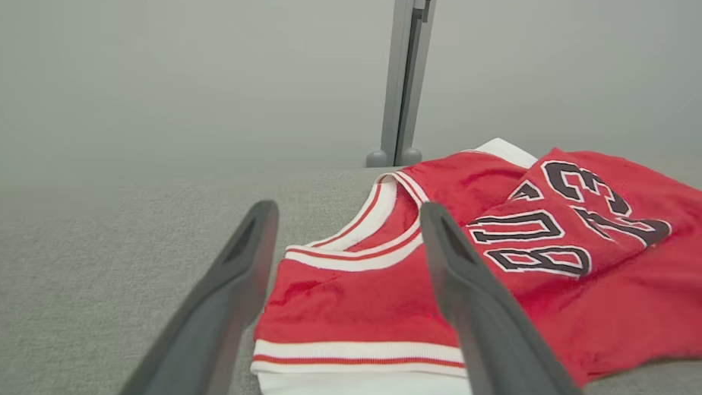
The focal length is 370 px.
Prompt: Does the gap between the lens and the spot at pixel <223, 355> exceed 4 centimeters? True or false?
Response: true

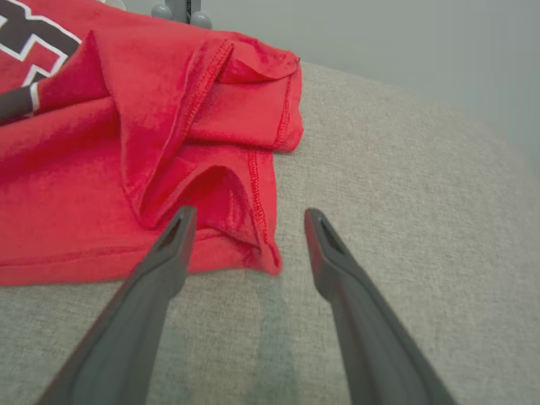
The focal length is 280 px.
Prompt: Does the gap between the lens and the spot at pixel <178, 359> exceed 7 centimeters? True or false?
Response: true

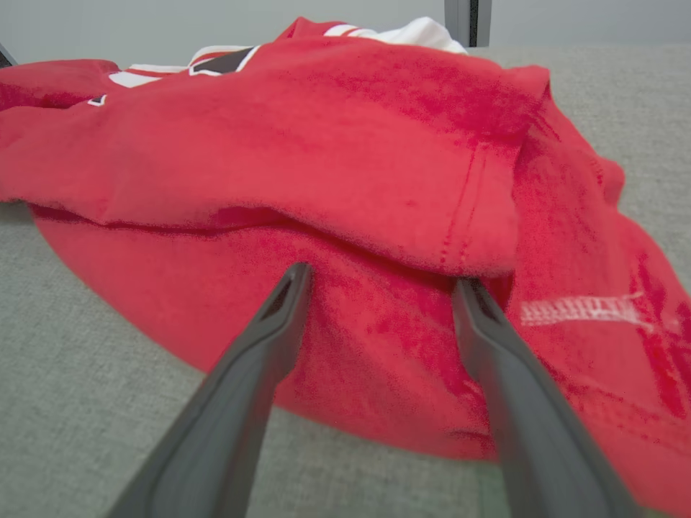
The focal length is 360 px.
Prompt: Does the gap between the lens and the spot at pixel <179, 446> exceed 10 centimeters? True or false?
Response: false

